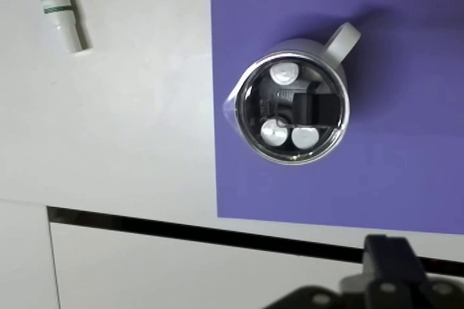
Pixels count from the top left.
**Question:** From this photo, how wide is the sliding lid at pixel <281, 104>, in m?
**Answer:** 0.080 m, roughly.

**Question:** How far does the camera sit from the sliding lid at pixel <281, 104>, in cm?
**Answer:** Estimated at 36.2 cm.

